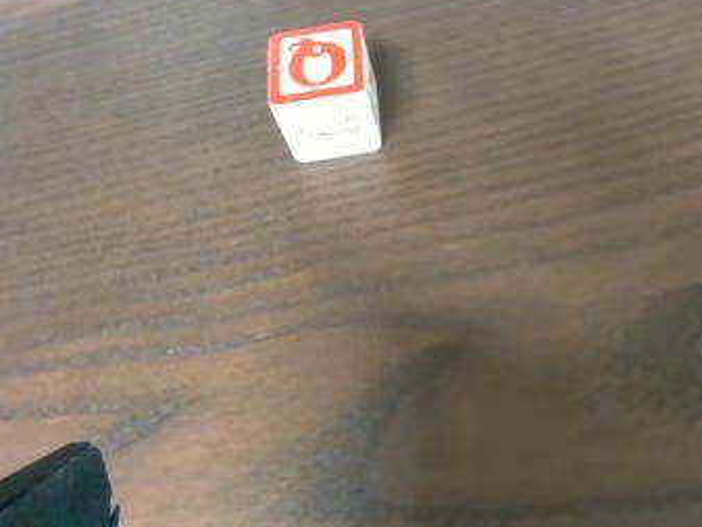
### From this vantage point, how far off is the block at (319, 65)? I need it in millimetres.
207 mm

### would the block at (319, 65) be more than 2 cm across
yes

